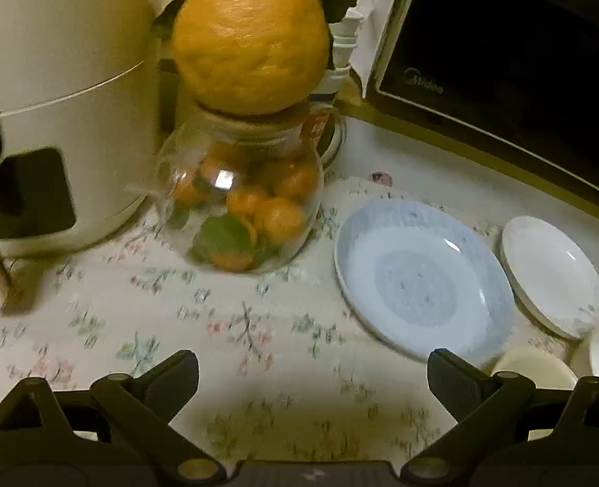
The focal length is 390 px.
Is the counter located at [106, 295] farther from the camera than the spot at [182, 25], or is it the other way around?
the counter located at [106, 295]

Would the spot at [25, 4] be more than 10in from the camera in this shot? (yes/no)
no

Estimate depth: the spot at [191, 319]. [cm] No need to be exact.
approx. 26cm

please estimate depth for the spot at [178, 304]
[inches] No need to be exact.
approx. 11in

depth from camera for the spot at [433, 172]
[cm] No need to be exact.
approx. 43cm

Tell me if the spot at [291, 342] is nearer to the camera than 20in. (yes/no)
yes

